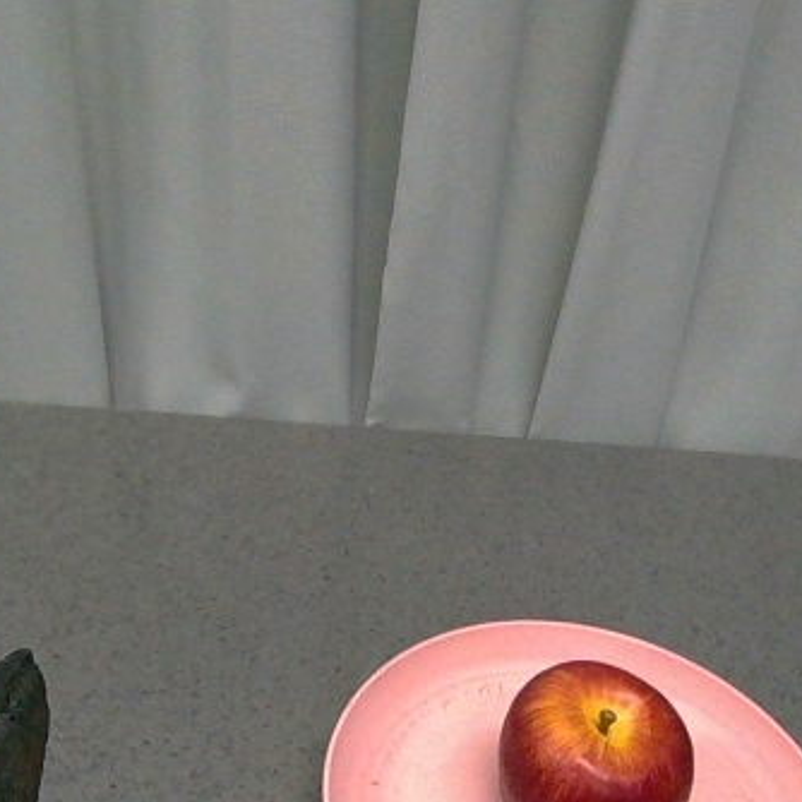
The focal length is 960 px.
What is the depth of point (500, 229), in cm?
66.2
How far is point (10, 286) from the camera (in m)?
0.698
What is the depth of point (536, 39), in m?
0.599
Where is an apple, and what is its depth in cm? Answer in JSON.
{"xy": [594, 738], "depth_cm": 38.2}
